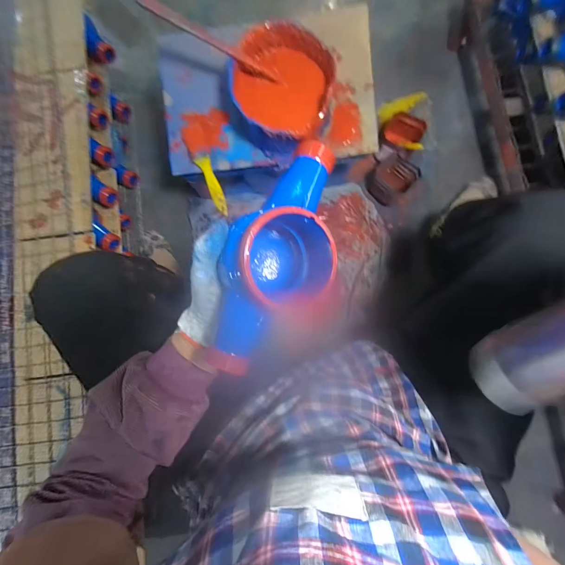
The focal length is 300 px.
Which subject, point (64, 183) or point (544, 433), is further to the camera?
point (544, 433)

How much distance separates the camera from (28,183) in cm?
58.8

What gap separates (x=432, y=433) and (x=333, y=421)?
12.1 centimetres

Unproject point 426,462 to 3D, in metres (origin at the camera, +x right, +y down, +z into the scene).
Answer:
(0.118, 0.147, 0.242)

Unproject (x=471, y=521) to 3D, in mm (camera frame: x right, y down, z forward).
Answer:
(113, 142, 176)

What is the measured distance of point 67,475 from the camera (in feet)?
0.884

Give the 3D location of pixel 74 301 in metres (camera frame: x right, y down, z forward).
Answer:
(-0.228, 0.021, 0.325)

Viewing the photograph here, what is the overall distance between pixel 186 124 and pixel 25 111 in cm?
33.6

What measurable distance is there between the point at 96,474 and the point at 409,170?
0.758 m

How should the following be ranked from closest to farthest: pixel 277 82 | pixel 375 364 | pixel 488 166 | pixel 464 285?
pixel 464 285
pixel 375 364
pixel 277 82
pixel 488 166

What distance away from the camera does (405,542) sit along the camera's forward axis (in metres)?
0.162

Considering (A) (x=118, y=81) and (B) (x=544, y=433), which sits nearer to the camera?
(B) (x=544, y=433)

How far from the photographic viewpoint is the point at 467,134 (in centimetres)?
78.2

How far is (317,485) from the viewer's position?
0.200 m

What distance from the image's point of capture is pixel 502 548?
0.162 m

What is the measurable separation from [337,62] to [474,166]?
48.3cm

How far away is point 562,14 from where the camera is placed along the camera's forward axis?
0.537 meters

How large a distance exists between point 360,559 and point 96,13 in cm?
127.2

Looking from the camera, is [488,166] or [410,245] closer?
[410,245]

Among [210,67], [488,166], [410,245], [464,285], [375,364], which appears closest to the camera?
[464,285]

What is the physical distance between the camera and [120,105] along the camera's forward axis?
0.757m

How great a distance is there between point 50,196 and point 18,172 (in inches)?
3.20

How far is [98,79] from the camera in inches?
26.26
